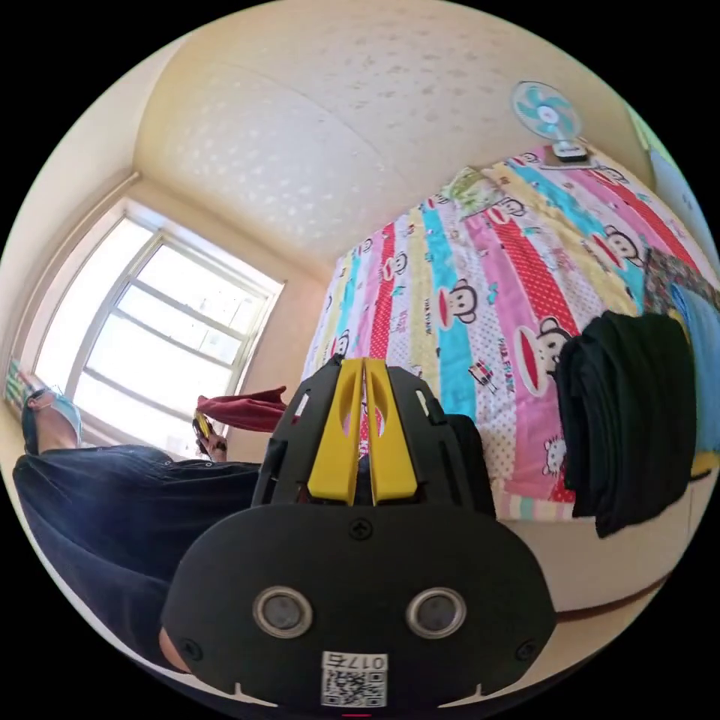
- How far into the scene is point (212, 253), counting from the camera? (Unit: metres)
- Around 1.4 m.
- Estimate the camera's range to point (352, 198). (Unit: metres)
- Around 1.2 m.
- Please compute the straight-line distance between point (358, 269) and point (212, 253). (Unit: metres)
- Around 1.3 m.
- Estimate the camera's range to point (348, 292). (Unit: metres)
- Around 1.3 m.
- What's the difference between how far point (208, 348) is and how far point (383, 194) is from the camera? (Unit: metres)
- Around 0.3 m.
